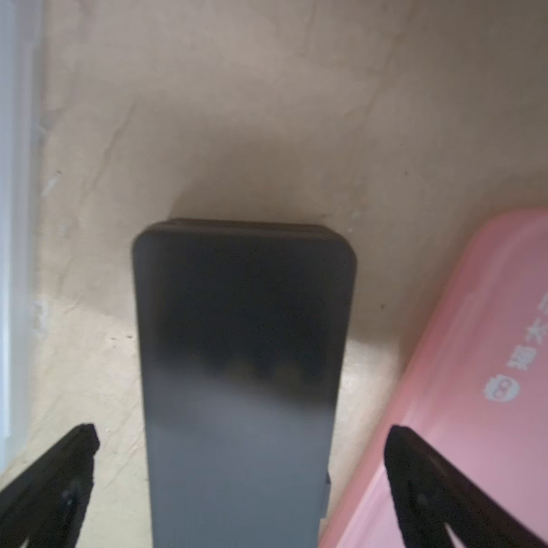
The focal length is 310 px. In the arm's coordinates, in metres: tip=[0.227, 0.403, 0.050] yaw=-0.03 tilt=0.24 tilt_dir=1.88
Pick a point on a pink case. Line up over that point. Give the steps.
Pink case: pixel (542, 381)
Spot straight below the gripper: (245, 418)
Error right in the picture ≈ 0.097 m
Error up in the picture ≈ 0.016 m
Picture right, in the arm's axes = (cos(yaw), sin(yaw)) = (cos(-0.03), sin(-0.03)) = (1.000, -0.030)
Picture up, in the arm's axes = (-sin(yaw), cos(yaw)) = (0.030, 1.000)
Move = error right × picture right + error up × picture up = 0.097 × (1.000, -0.030) + 0.016 × (0.030, 1.000) = (0.097, 0.013) m
New position = tip + move = (0.227, 0.403) + (0.097, 0.013) = (0.324, 0.416) m
Distance to move = √(0.097² + 0.013²) = 0.098 m
Lined up before the move (within 0.02 m)? 0.098 ≥ 0.02, so no
